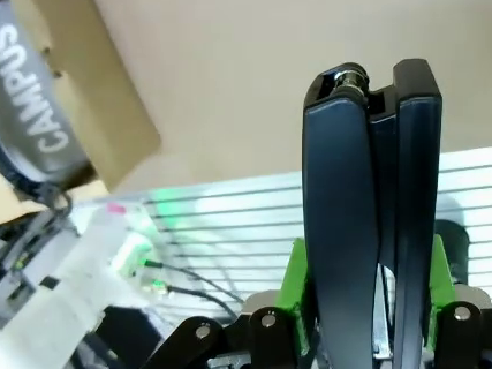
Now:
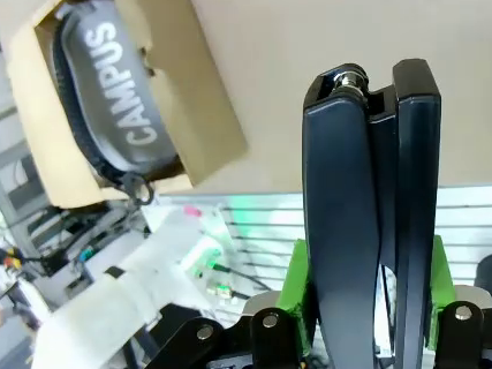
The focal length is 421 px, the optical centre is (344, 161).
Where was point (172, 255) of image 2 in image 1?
[102, 257]
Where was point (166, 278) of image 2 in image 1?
[100, 281]
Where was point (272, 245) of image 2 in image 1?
[202, 234]
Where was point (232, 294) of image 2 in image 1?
[168, 289]
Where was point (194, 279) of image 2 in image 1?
[127, 278]
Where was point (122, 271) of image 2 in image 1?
[57, 281]
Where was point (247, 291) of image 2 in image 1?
[182, 284]
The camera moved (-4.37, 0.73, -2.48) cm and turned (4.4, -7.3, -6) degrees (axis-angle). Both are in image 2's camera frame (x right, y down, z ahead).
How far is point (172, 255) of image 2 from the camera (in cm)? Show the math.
In image 1: (102, 257)
Lens distortion: too large to triangulate
Estimated depth ≈ 67.4 cm
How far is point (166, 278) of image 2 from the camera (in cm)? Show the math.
In image 1: (100, 281)
Lens distortion: too large to triangulate
Estimated depth ≈ 65.1 cm
